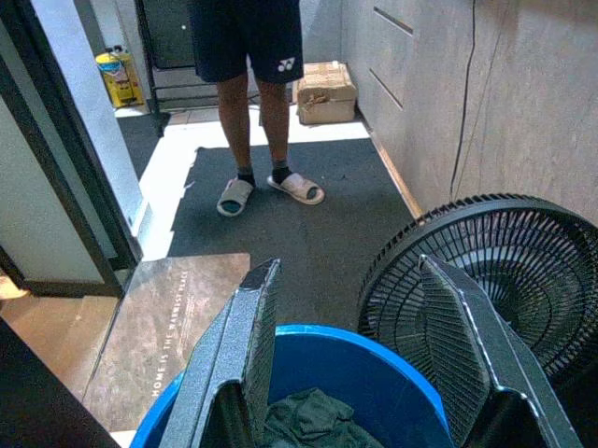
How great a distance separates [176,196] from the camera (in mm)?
1466

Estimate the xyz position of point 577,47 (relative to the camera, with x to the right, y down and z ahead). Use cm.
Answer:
(42.6, -27.5, 60.0)

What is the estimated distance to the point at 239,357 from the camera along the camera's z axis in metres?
0.074

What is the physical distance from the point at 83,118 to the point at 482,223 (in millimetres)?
969

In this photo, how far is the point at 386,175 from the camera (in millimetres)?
1554

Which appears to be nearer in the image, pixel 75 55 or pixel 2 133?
pixel 2 133

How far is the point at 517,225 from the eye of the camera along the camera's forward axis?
44.3 cm

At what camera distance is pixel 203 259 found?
1211mm

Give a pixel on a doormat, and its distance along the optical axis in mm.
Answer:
[162,321], 1043 mm

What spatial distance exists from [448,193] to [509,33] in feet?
1.431

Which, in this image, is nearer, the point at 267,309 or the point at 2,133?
the point at 267,309

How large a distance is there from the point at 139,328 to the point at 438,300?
1082 millimetres

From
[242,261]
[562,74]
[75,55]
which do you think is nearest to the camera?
[562,74]

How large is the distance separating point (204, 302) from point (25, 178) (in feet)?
1.738

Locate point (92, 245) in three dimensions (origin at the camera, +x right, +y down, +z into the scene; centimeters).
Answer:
(-55.6, 5.7, 99.8)

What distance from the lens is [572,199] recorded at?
2.109 ft

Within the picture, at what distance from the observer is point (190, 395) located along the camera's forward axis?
68 millimetres

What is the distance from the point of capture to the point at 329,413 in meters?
0.455
